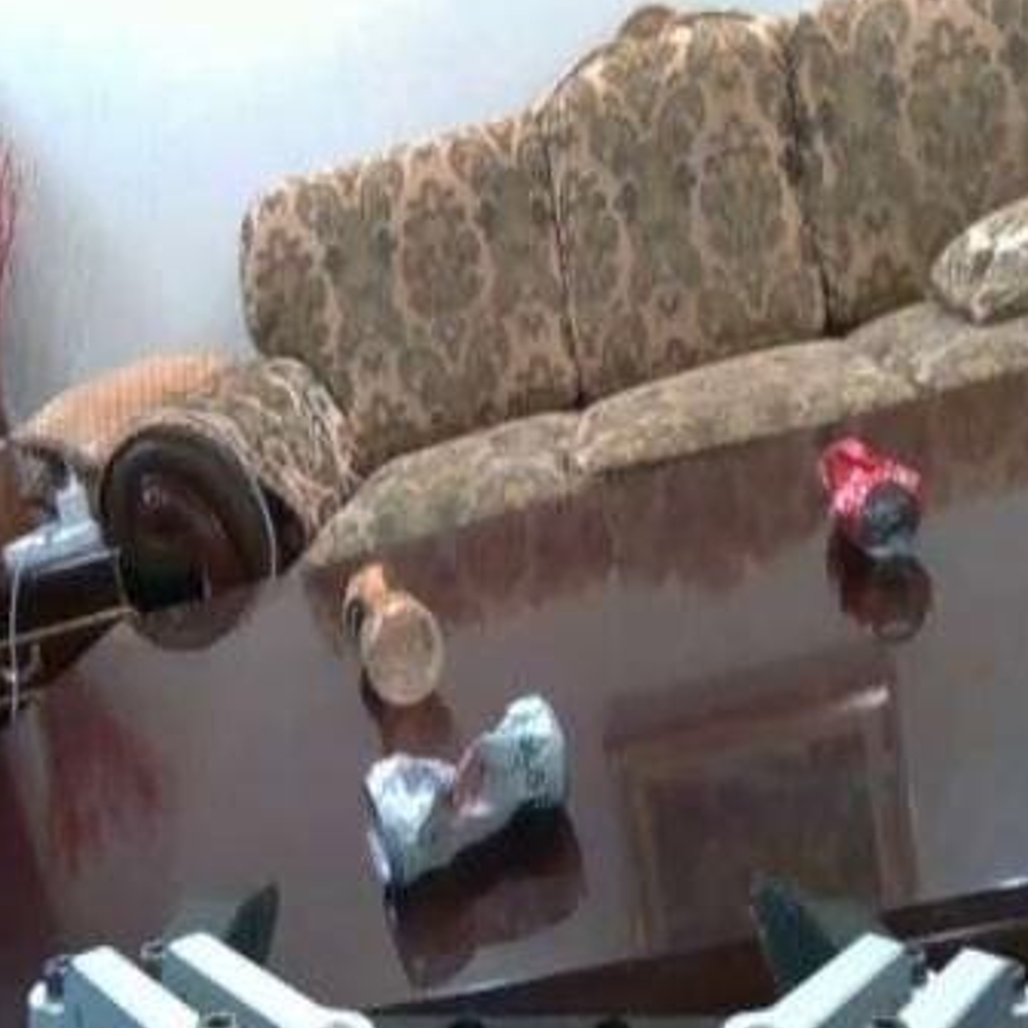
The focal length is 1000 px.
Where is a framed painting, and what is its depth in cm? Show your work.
Position in the image: (766, 775)
Edges: (628, 828), (900, 770)
Size in the image = sqrt((900 - 628)^2 + (828 - 770)^2) = 278 px
Physical size: about 15.7 cm
Depth = focal length * physical size / size in the image = 1000 * 15.7 / 278 = 56.5 cm
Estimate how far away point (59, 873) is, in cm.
75.4
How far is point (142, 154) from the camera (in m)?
2.623
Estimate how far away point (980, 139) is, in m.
2.001
